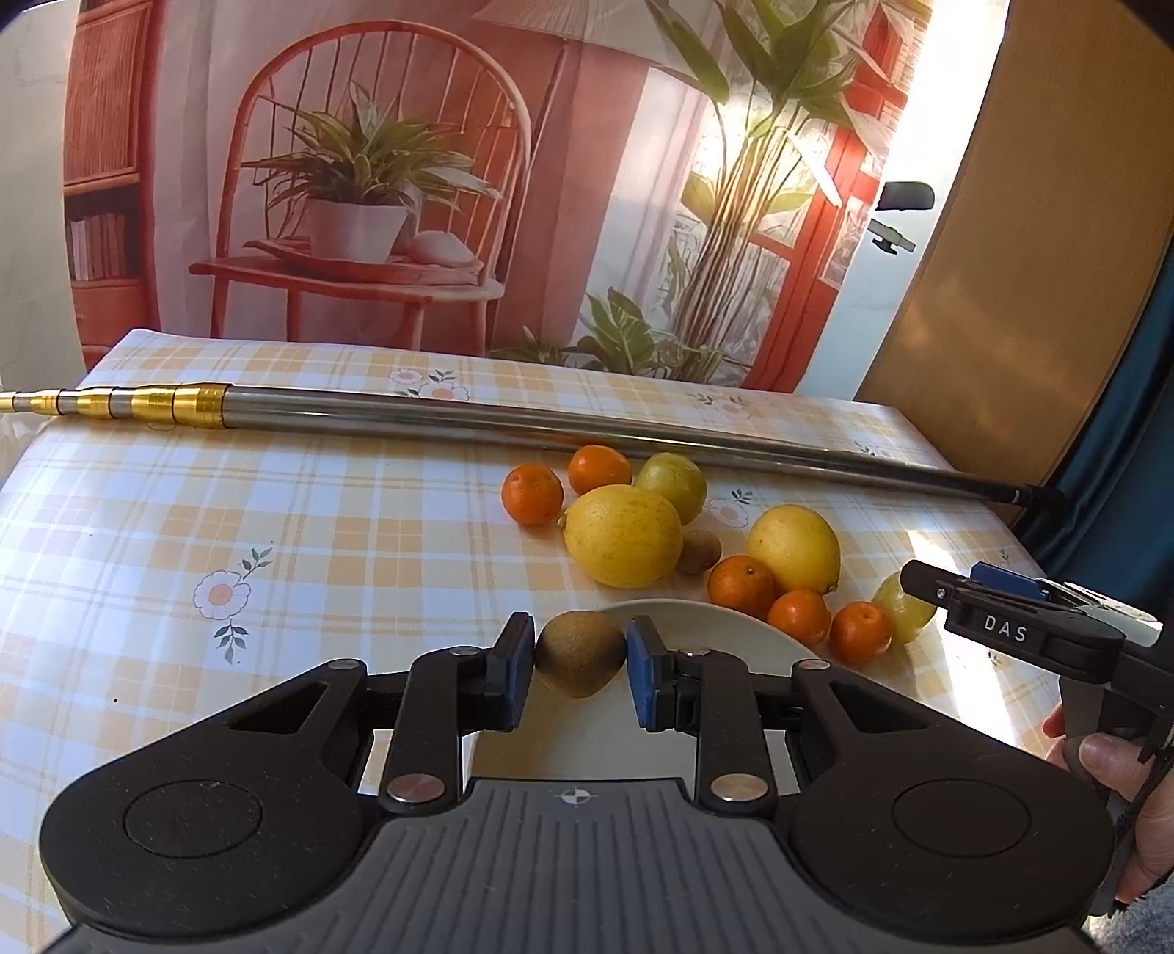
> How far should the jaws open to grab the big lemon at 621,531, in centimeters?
6.1 centimeters
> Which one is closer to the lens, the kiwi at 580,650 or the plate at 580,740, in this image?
Looks like the kiwi.
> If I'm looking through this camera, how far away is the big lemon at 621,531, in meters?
Depth: 0.271 meters.
